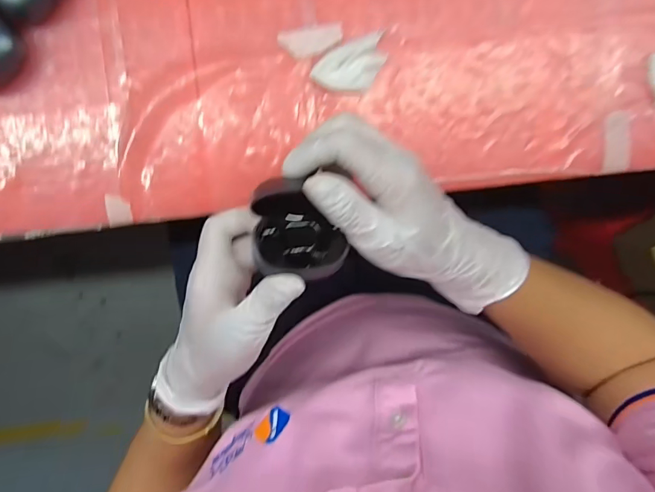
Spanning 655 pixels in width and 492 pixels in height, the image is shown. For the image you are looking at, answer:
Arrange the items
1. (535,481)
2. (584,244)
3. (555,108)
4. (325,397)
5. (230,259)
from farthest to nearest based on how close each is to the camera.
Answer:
(584,244) → (555,108) → (325,397) → (230,259) → (535,481)

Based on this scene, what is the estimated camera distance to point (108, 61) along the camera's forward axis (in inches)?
12.34

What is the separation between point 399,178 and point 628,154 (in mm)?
224

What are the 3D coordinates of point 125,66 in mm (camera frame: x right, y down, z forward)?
(-154, -137, 316)

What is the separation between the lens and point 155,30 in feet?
1.03

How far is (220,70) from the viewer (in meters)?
0.32

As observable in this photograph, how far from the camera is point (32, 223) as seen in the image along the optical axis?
33.3 cm

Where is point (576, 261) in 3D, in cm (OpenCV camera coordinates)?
(42.6, 2.5, 77.7)

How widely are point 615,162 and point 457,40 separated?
15.5cm

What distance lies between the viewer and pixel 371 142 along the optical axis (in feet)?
0.77

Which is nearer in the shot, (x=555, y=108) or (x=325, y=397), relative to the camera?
(x=325, y=397)

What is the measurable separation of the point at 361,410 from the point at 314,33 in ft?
0.89

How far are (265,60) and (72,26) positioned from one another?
0.15 metres

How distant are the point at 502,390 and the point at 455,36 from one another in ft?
0.82

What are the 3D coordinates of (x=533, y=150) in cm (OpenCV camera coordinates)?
(15.8, -7.4, 34.2)

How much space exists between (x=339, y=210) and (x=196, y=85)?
0.566 feet

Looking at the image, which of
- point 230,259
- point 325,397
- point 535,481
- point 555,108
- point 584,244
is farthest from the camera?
point 584,244

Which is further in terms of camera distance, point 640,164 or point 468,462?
point 640,164

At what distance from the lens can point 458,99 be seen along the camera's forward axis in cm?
33.3

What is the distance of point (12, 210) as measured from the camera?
32.8 cm

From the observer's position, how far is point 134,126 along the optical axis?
322mm

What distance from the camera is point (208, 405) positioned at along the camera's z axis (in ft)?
0.99
